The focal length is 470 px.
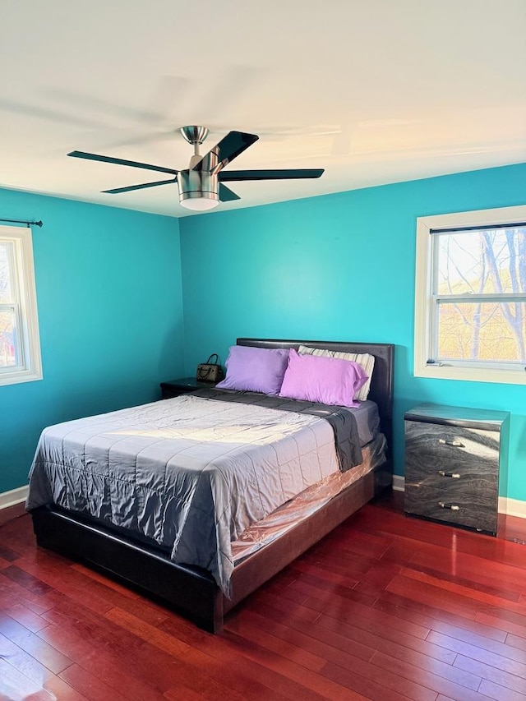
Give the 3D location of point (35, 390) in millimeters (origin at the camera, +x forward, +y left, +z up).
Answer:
(3730, 1798, -319)

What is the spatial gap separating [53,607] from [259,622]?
41.3 inches

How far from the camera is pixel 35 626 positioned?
7.34 feet

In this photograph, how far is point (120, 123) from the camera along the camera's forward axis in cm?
228

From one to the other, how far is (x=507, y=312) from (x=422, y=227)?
0.85 m

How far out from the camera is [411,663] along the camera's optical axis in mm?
1953

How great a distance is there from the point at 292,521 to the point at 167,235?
3286 mm

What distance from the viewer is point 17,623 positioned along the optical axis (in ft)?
7.44

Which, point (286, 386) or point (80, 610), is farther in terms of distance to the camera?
point (286, 386)

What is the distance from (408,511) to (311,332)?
65.4 inches

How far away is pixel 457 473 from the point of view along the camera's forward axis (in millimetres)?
3068

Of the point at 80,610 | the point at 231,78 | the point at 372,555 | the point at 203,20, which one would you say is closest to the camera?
the point at 203,20

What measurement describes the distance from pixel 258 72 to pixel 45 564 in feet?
9.28

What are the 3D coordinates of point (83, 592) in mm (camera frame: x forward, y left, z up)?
(2502, 953, -1282)

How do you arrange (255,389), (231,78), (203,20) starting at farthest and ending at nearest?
(255,389), (231,78), (203,20)

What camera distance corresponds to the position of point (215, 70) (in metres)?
1.75

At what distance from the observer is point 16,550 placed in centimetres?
296

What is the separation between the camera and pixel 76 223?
3.97 metres

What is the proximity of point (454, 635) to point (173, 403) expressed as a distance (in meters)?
2.35

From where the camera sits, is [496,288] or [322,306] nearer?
[496,288]

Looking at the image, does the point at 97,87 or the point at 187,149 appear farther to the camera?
the point at 187,149

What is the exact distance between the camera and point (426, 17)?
146cm

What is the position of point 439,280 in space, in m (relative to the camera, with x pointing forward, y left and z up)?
(3.55, -1.33, 0.53)
